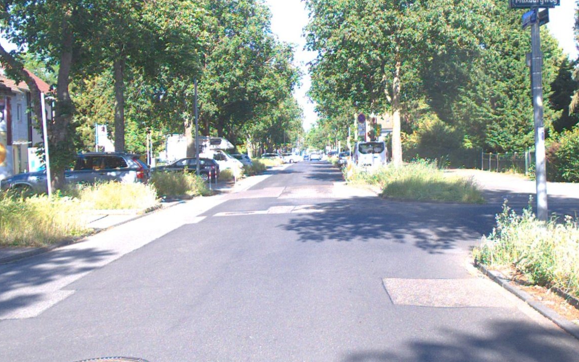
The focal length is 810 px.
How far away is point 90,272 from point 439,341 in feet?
20.3

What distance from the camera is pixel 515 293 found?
8.91 m

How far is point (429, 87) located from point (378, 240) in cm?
3362

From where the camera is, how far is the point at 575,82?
56871 millimetres

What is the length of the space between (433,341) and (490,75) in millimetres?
37509

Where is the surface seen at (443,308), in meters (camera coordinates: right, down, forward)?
(1.56, 1.24, 8.22)

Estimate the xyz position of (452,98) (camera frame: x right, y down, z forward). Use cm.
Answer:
(884, -425, 4343)

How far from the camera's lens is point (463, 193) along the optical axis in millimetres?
23839

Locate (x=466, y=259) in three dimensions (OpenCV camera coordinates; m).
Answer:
(2.60, 1.09, 11.83)

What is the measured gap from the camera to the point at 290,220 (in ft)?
60.5

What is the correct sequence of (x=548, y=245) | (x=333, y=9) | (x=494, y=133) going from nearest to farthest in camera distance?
(x=548, y=245) < (x=333, y=9) < (x=494, y=133)

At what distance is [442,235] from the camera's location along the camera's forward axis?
1478cm

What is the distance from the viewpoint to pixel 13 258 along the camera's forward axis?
1357 cm

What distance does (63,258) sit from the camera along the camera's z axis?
13.5 m

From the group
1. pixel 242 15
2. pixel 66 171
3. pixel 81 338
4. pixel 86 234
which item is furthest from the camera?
pixel 242 15

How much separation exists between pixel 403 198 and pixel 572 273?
55.9 feet

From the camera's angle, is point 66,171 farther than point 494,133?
No

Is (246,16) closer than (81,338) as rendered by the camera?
No

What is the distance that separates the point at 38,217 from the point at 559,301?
10616 mm

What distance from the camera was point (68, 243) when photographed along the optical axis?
52.2ft

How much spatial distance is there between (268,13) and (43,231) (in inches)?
1585

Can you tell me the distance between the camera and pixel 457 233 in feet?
49.6

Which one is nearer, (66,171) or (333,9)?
(66,171)
